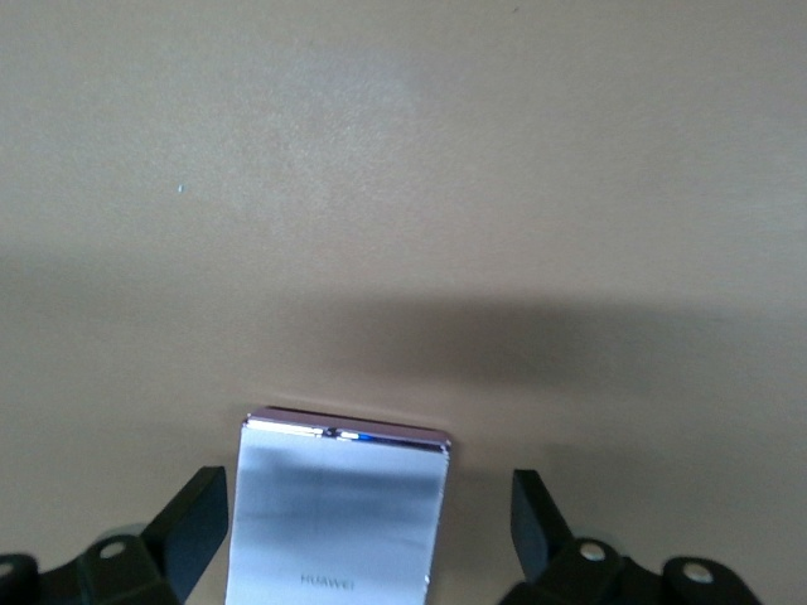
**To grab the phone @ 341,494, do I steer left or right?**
left

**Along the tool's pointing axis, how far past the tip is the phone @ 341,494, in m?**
0.006

